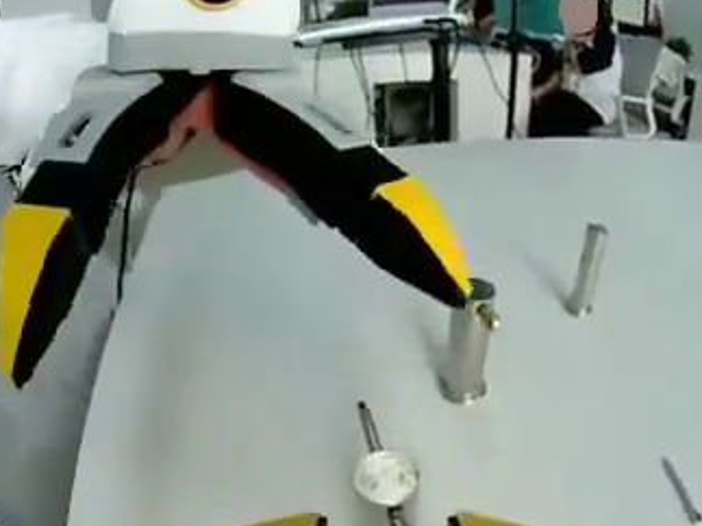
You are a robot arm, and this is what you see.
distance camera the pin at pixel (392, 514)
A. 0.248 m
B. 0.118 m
B. 0.118 m

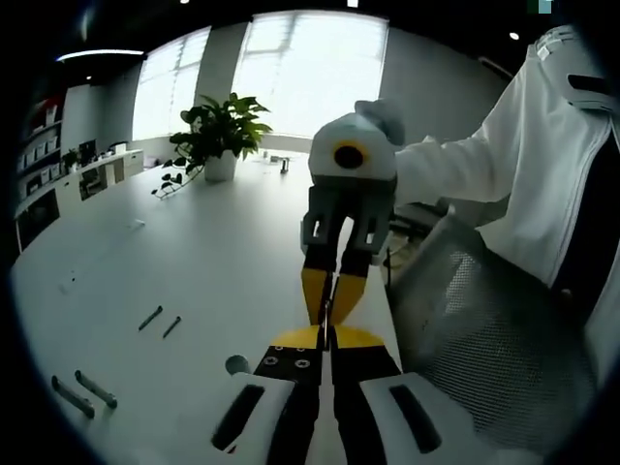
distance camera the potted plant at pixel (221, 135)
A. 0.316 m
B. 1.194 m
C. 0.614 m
C. 0.614 m

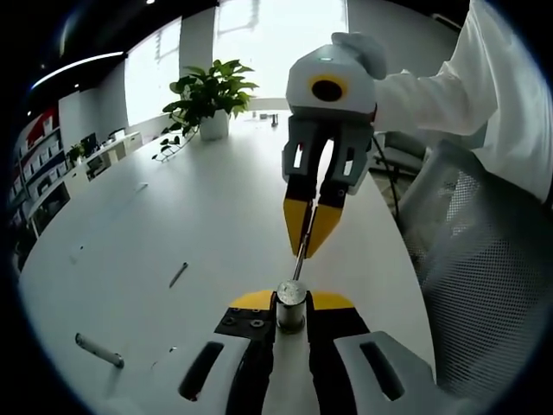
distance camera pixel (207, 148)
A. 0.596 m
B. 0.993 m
A. 0.596 m

